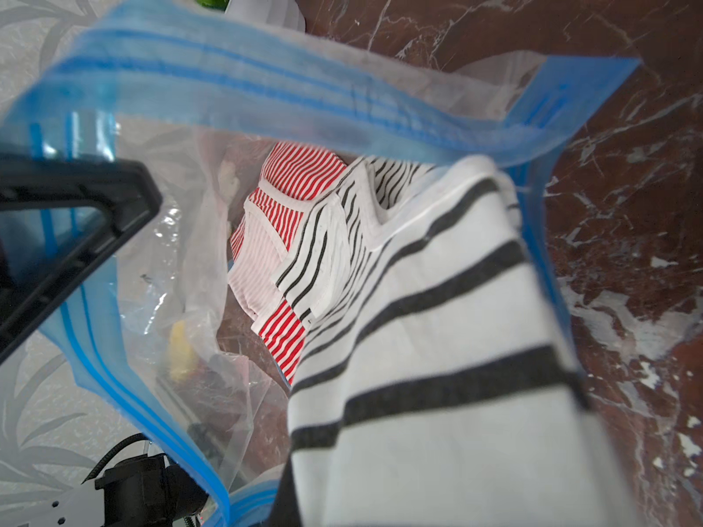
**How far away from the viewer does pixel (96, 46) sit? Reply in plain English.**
About 2.3 in from the camera.

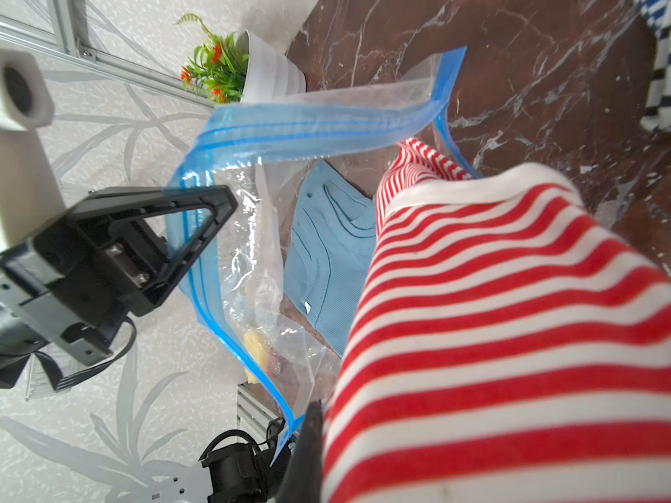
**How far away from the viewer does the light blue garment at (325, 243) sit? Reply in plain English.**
About 15.8 in from the camera.

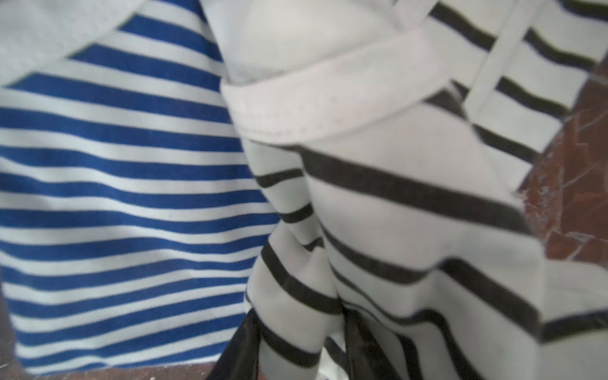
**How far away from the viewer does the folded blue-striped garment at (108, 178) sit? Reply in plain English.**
About 2.7 in from the camera.

